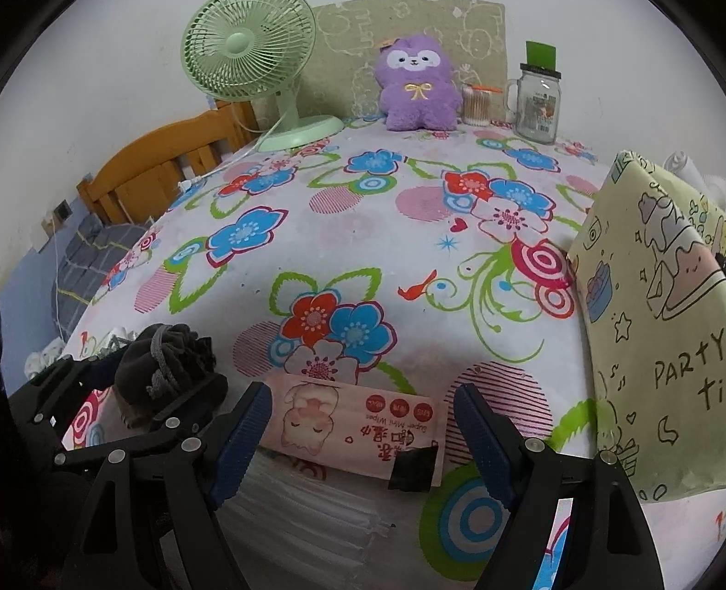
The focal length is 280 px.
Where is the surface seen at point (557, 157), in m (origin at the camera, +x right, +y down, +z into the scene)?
(0.295, -0.216, 0.319)

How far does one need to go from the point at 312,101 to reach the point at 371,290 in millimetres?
559

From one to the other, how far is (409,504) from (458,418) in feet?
0.142

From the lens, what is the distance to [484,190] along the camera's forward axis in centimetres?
25.0

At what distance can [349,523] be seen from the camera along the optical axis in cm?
9.0

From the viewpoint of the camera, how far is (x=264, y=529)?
8.9cm

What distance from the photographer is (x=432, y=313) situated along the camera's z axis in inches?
6.29

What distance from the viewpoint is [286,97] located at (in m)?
0.408

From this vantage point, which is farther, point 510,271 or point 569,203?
point 569,203

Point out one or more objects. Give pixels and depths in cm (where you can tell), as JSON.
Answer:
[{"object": "yellow cartoon-print bag", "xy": [658, 320]}, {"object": "cotton swab tub", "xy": [474, 106], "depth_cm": 40.0}]

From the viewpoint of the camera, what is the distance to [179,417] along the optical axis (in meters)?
0.100

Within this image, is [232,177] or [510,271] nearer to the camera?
[510,271]

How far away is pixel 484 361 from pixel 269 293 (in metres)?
0.143

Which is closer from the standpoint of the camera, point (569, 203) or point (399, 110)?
point (569, 203)

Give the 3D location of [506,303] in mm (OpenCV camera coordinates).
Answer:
(87, 4, 157)

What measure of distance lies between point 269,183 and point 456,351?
1.002 ft

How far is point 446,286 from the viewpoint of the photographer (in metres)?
0.172

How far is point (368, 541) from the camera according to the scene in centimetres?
8.4
